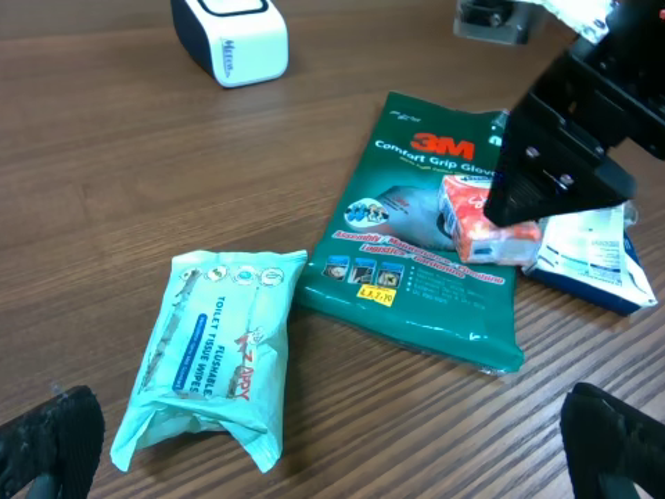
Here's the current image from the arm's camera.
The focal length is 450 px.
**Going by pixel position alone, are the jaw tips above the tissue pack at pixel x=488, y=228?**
No.

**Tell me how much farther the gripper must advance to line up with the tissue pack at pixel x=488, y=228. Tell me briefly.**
About 7.7 inches, forward only.

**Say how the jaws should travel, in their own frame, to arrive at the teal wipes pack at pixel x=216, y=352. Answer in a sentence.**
In the end effector's own frame, reaching the teal wipes pack at pixel x=216, y=352 takes a move of 2.2 inches to the left, 2.5 inches down and 3.9 inches forward.

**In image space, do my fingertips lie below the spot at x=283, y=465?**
No.

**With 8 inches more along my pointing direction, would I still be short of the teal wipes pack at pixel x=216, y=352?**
no

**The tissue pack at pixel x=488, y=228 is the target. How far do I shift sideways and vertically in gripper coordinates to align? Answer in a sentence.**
Aligning the claw with the tissue pack at pixel x=488, y=228 in the tool frame takes 3.9 inches to the right and 1.7 inches down.

